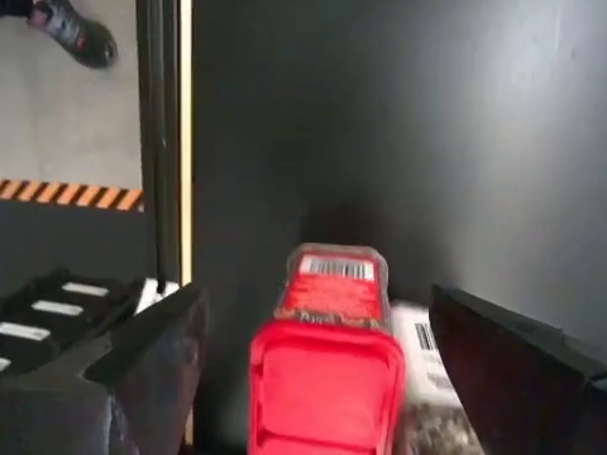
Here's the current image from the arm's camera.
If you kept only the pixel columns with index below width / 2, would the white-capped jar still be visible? No
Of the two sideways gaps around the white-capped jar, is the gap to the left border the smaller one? No
